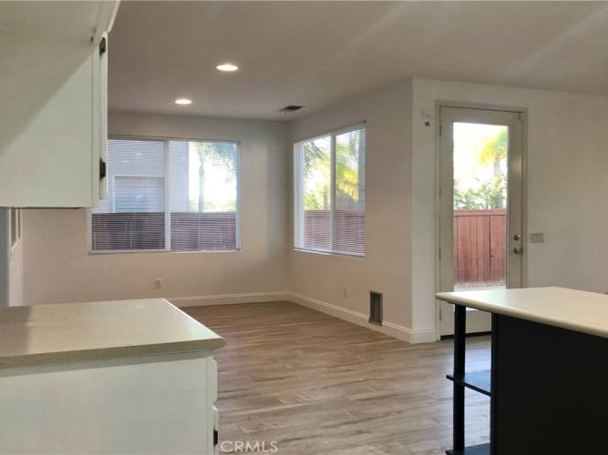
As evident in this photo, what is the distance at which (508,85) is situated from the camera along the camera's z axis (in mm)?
5338

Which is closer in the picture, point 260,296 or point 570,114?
point 570,114

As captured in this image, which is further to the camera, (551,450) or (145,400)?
(551,450)

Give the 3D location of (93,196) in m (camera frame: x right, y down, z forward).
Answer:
(-0.61, -0.09, 1.64)

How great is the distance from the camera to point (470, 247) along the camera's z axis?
5383 millimetres

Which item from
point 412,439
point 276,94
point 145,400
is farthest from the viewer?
point 276,94

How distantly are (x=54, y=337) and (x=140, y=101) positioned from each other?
4765mm

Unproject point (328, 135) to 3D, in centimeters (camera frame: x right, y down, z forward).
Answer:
(28, -106, 659)

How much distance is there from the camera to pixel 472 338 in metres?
5.37

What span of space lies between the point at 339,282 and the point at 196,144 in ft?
8.33

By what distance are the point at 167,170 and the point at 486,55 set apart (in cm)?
409

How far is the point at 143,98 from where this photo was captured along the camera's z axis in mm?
5877

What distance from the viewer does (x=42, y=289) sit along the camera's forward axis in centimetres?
637

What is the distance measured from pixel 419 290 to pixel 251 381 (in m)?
1.86

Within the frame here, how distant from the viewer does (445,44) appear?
4.03m

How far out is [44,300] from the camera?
637cm

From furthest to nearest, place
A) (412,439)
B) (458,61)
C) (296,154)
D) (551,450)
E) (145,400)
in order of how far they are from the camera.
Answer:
(296,154), (458,61), (412,439), (551,450), (145,400)

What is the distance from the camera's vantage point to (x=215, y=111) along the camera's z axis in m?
6.68

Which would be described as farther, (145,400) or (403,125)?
(403,125)

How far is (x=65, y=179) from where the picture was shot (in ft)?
5.27

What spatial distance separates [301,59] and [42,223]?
3718 mm

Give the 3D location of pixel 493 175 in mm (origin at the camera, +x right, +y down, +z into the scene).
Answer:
(1788, -495, 5496)

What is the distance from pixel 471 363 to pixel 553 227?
197 cm
